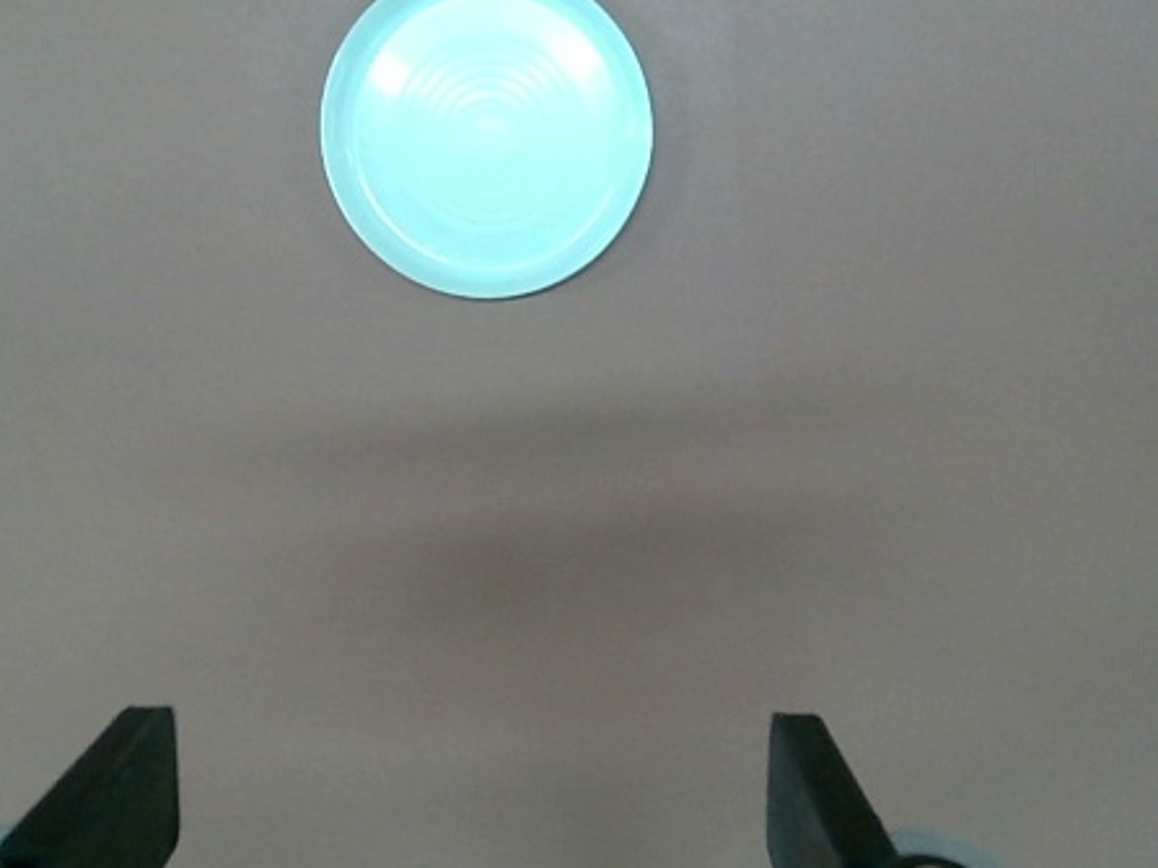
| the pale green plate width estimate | 18.7 cm |
